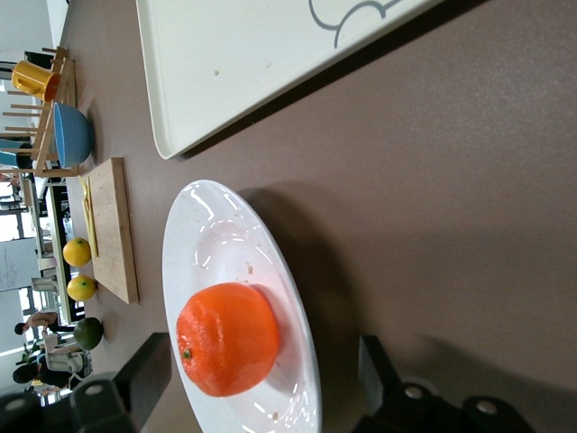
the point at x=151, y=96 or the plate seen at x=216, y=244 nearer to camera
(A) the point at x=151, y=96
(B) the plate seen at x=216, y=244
(B) the plate seen at x=216, y=244
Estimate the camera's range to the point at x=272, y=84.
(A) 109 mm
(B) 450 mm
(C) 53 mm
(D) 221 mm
(D) 221 mm
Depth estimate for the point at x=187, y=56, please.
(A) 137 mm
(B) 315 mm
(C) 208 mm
(B) 315 mm
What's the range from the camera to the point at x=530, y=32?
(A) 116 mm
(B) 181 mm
(A) 116 mm
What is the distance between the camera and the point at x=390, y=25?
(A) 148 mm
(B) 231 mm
(A) 148 mm
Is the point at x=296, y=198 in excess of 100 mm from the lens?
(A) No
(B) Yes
(B) Yes
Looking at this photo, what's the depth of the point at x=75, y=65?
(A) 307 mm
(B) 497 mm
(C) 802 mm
(C) 802 mm
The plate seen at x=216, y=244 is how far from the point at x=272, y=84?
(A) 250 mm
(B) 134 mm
(B) 134 mm
